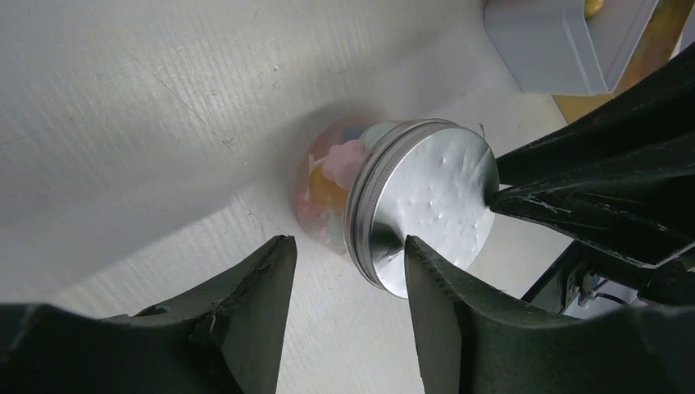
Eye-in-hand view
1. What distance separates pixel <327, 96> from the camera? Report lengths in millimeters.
190 mm
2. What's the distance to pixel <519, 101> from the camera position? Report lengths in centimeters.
31.0 cm
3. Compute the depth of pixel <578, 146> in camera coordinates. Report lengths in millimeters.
161 mm
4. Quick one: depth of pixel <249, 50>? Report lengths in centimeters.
15.8 cm
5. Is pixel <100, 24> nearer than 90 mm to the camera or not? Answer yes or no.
no
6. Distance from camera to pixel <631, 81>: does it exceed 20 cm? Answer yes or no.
yes
